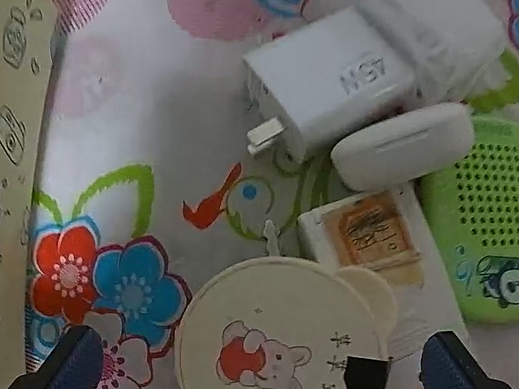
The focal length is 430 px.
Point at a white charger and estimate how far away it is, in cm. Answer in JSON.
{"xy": [326, 79], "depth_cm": 15.8}
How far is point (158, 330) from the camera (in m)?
0.16
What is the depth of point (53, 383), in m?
0.08
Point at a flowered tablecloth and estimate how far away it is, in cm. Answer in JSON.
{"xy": [130, 87], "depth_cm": 18.3}
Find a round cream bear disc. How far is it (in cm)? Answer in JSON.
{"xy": [276, 366], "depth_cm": 13.6}
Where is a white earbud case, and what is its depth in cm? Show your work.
Location: (400, 146)
Edge pixels: (394, 117), (416, 178)
Apparent size = √((416 - 394)² + (178 - 117)²) = 65 px
Physical size ≈ 2.3 cm
Depth = focal length · physical size / apparent size = 430 · 2.3 / 65 = 15.2 cm
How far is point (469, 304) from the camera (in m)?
0.16
